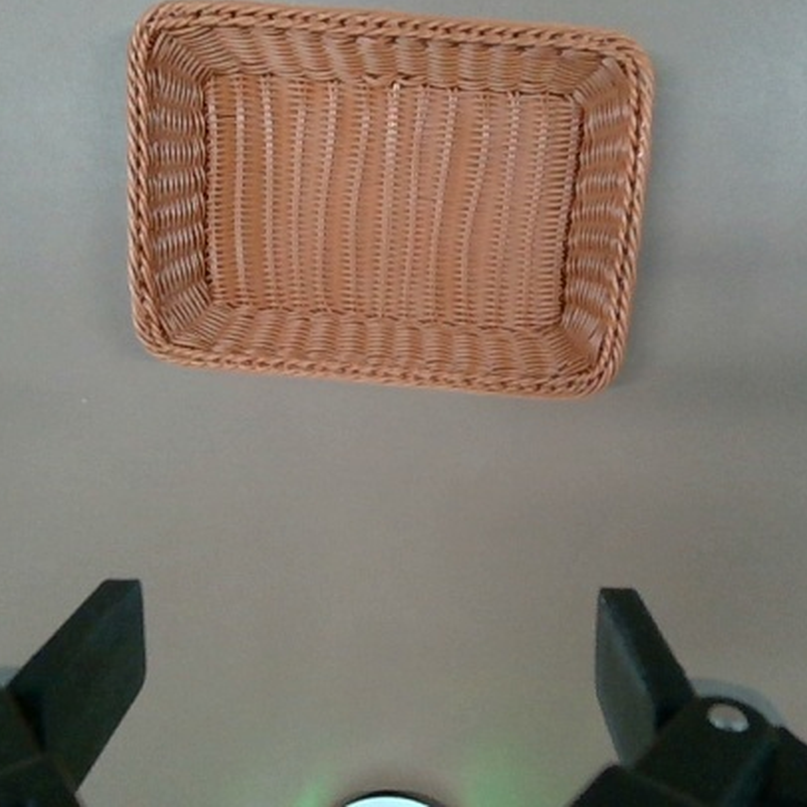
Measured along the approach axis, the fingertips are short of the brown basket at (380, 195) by 423 millimeters.
